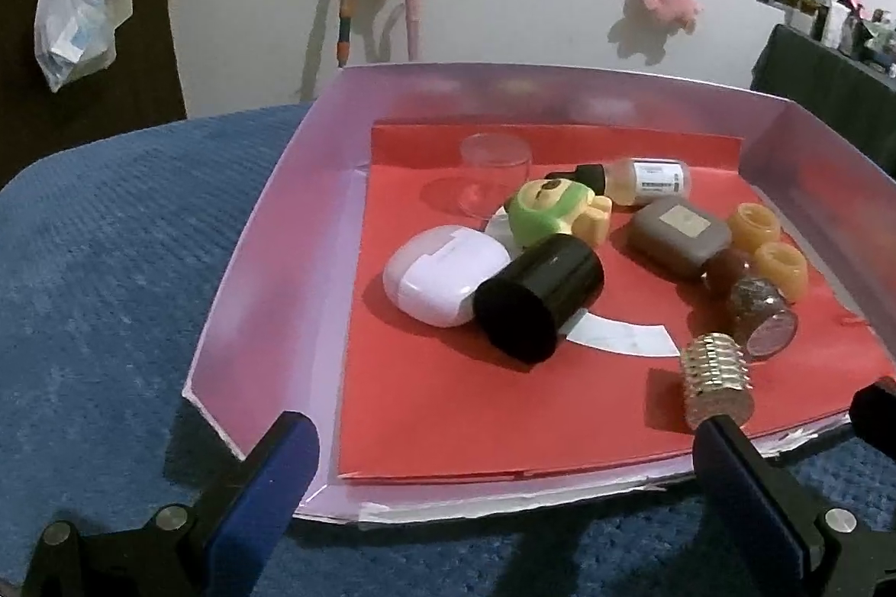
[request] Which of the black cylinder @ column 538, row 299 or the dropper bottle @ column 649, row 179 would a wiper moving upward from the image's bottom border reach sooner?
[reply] the black cylinder
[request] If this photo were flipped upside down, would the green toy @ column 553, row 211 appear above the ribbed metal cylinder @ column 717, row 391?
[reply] no
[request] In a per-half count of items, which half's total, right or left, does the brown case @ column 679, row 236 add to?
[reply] right
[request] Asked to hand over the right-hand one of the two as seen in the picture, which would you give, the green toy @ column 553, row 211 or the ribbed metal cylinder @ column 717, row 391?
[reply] the ribbed metal cylinder
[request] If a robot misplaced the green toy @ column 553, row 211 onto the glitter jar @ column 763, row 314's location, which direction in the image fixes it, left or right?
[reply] left
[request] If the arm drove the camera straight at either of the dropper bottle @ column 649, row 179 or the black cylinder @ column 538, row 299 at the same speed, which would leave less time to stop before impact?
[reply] the black cylinder
